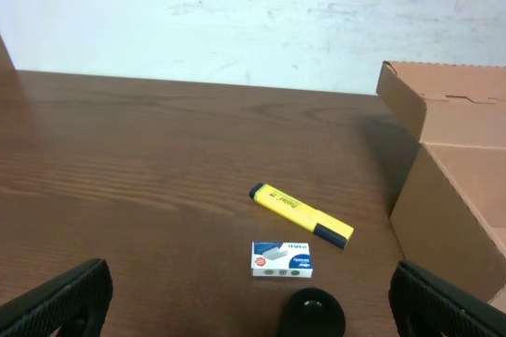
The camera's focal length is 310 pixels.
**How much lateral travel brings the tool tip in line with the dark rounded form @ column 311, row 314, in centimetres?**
4.8 centimetres right

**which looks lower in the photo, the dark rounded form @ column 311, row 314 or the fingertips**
the dark rounded form @ column 311, row 314

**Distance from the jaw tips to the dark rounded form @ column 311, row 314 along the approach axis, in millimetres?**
87 millimetres

